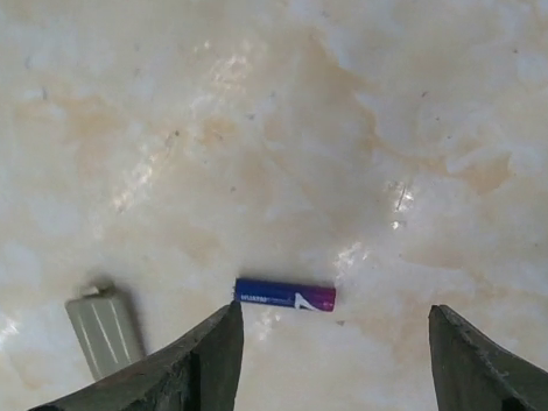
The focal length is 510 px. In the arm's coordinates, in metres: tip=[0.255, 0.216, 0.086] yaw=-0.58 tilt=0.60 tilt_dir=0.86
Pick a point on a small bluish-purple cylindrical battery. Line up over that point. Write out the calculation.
Small bluish-purple cylindrical battery: at (288, 295)
Where the gripper would land: (324, 248)
Offset right in the picture ≈ -0.016 m
Offset up in the picture ≈ -0.020 m
Picture right, in the arm's axes = (cos(yaw), sin(yaw)) = (cos(-0.58), sin(-0.58)) = (0.836, -0.548)
Picture up, in the arm's axes = (-sin(yaw), cos(yaw)) = (0.548, 0.836)
Move = offset right × picture right + offset up × picture up = -0.016 × (0.836, -0.548) + (-0.020) × (0.548, 0.836) = (-0.024, -0.008) m
Goal = tip + move = (0.255, 0.216) + (-0.024, -0.008) = (0.231, 0.208) m
Length of the move = √((-0.024)² + (-0.008)²) = 0.025 m
Already lined up (within 0.02 m)? 0.025 ≥ 0.02, so no
